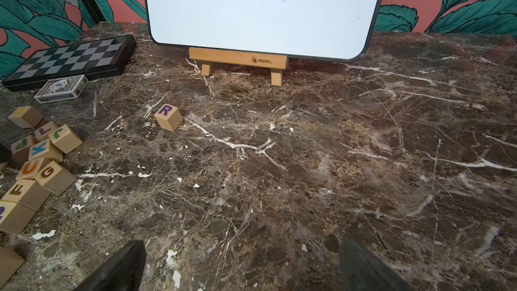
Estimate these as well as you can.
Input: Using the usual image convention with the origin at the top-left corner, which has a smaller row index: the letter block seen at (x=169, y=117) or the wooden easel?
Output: the wooden easel
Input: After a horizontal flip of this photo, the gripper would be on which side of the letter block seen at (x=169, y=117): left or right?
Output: left
